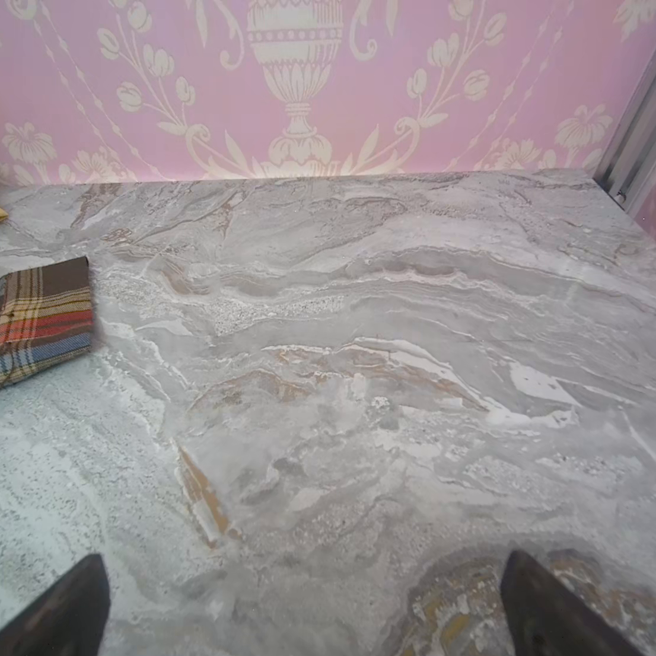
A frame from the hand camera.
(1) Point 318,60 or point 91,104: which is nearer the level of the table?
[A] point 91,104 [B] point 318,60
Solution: A
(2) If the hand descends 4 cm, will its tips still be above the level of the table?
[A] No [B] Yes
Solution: B
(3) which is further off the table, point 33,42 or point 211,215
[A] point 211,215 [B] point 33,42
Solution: B
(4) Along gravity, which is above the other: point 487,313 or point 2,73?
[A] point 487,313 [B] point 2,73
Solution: B
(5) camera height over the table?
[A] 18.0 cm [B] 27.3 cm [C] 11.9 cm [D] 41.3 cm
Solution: A
